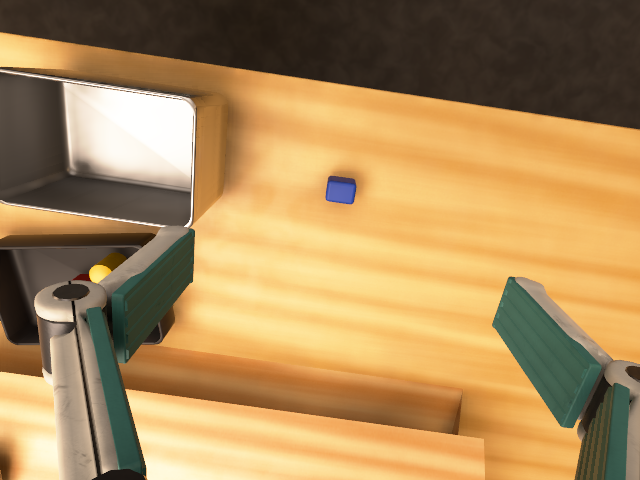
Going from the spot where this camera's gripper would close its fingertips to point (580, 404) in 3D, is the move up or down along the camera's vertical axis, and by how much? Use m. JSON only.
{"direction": "down", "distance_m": 0.031}

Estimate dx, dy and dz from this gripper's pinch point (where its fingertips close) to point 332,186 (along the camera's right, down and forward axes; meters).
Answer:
(-0.001, -0.061, 0.164)

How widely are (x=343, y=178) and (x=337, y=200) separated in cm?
2.2

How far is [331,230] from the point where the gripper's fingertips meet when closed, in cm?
20.5

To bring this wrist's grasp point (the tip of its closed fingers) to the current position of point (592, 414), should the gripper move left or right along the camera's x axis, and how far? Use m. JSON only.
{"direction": "right", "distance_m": 0.068}

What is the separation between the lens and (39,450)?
1.146ft

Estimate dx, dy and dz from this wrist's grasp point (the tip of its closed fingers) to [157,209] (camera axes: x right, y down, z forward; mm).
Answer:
(-134, -41, 142)

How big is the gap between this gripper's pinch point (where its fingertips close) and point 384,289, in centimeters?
23.0

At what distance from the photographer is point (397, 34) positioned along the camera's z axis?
0.978 meters

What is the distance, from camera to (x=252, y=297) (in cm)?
40.2

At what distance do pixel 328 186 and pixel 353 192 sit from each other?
0.021m

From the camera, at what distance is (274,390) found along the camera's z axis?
0.436 metres

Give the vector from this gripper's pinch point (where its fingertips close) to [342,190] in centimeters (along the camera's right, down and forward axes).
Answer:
(0.7, -5.8, 16.5)

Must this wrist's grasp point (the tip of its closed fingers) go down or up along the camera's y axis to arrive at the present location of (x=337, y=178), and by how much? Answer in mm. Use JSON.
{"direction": "up", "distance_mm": 69}

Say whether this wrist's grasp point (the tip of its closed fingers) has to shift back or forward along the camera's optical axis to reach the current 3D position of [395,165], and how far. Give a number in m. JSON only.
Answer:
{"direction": "forward", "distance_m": 0.180}

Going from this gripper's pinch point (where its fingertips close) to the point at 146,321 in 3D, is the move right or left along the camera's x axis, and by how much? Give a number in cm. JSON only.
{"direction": "left", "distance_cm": 6.8}

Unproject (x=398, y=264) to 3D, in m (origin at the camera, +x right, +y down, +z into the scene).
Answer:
(0.073, 0.023, 0.384)

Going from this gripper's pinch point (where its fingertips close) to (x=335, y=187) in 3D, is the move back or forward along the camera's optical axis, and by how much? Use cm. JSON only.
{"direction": "forward", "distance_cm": 16.4}

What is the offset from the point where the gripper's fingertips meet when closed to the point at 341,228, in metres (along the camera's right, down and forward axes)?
(0.008, -0.028, 0.202)

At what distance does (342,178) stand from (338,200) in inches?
0.85
